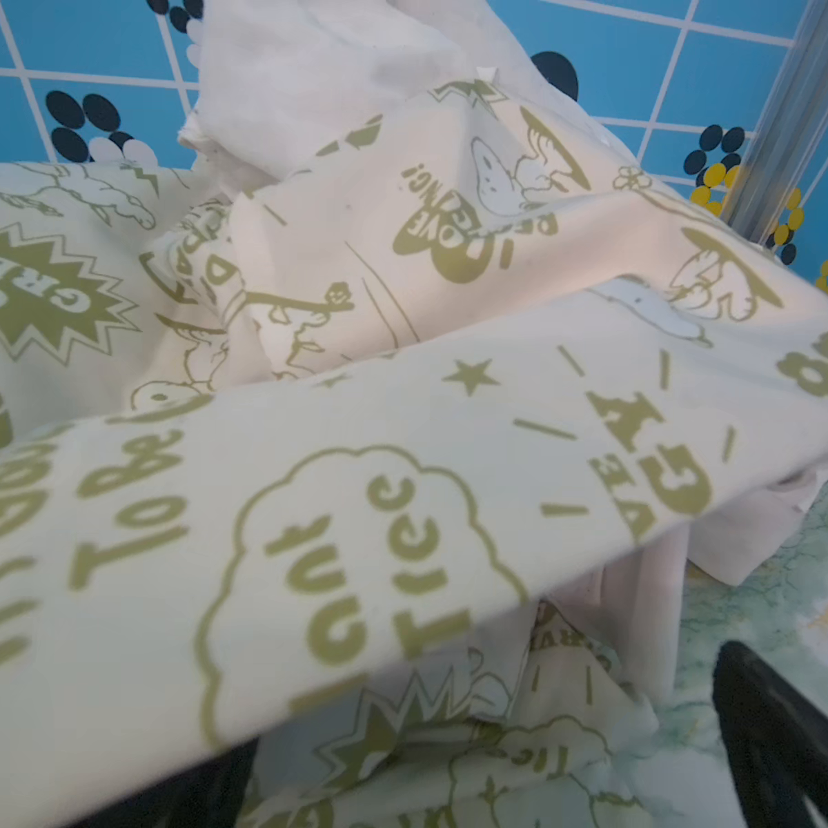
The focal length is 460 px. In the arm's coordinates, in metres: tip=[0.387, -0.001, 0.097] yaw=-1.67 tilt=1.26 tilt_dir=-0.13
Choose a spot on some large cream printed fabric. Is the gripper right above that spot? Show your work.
Large cream printed fabric: at (141, 553)
Where the gripper would land: (478, 666)
Gap right in the picture ≈ -0.048 m
Gap up in the picture ≈ -0.002 m
Picture right, in the arm's axes = (cos(yaw), sin(yaw)) = (cos(-1.67), sin(-1.67)) = (-0.099, -0.995)
Picture up, in the arm's axes = (-sin(yaw), cos(yaw)) = (0.995, -0.099)
Move = gap right · picture right + gap up · picture up = -0.048 · (-0.099, -0.995) + (-0.002) · (0.995, -0.099) = (0.003, 0.048) m
Target = tip + move = (0.387, -0.001) + (0.003, 0.048) = (0.390, 0.047) m
Length of the move = √(0.003² + 0.048²) = 0.048 m
Lined up (within 0.02 m)? 0.048 ≥ 0.02, so no
